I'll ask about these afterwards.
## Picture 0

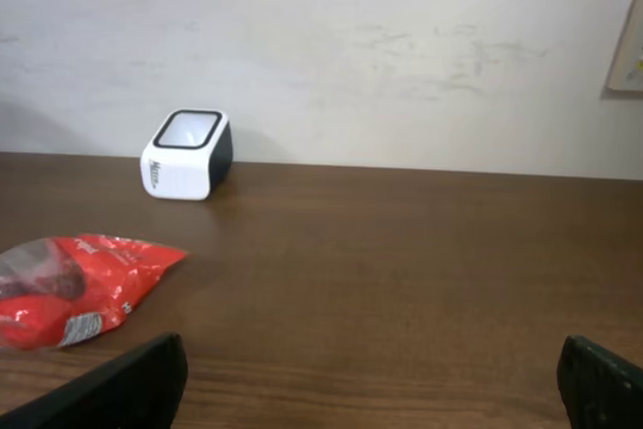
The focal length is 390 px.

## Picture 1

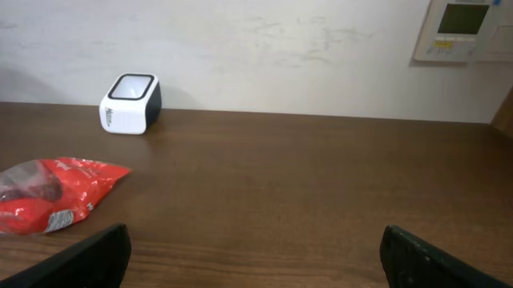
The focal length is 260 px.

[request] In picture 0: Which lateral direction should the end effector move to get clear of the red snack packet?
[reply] right
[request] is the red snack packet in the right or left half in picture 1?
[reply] left
